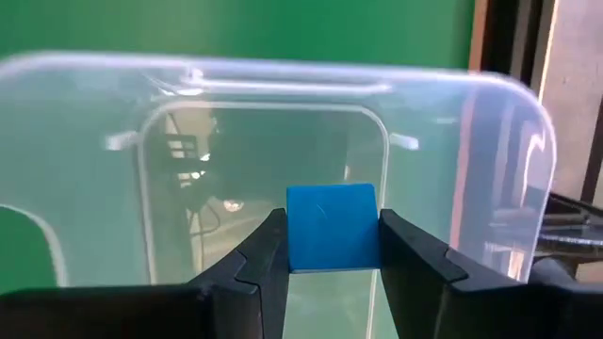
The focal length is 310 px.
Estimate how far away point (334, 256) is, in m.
0.09
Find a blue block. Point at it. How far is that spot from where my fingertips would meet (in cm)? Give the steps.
Where the fingertips would meet: at (336, 223), depth ≈ 10.9 cm
Blue block: at (332, 211), depth ≈ 9.4 cm
Forward = object depth - fingertip depth = 9.4 - 10.9 = -1.5 cm
Right of the fingertips ≈ -0.3 cm
Down from the fingertips ≈ -0.6 cm
Distance = √(forward² + right² + down²) = √((-1.5)² + (-0.3)² + (-0.6)²) = 1.6 cm
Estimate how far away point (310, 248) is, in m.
0.09
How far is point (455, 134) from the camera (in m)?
0.18
